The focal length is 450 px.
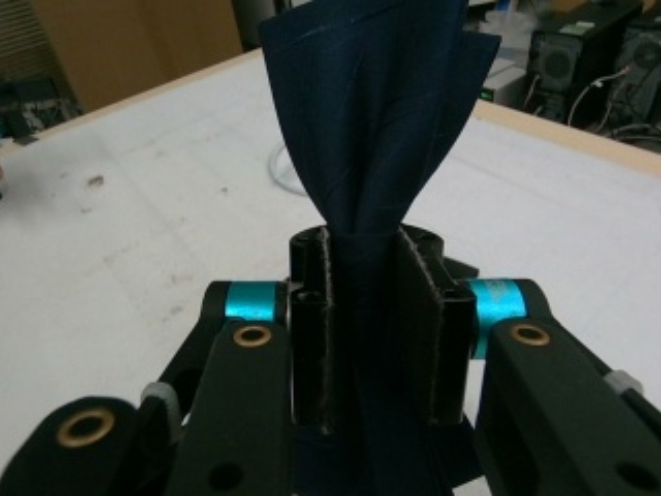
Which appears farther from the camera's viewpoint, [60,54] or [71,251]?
[60,54]

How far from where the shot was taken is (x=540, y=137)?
412 millimetres

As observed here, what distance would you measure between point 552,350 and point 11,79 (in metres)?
0.54

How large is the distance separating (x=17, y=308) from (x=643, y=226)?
1.498 ft

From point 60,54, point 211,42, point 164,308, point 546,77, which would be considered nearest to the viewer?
point 164,308

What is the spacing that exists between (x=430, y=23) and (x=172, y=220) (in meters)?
0.34

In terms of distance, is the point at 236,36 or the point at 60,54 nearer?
the point at 60,54

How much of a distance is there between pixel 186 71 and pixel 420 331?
84.30 inches

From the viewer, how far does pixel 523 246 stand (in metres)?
0.31

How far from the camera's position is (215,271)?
1.096 feet

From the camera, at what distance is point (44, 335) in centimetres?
30.6

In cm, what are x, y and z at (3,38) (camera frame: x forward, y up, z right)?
(233.8, 112.9, -176.3)

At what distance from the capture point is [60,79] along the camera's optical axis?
2.11 meters

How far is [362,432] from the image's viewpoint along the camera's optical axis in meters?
0.10

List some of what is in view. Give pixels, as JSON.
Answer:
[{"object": "dark blue bow tie", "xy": [379, 114]}]

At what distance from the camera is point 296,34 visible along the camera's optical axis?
9.0 centimetres

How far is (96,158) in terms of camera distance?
50.6 centimetres

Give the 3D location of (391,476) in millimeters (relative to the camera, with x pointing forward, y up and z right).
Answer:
(95, -48, 13)
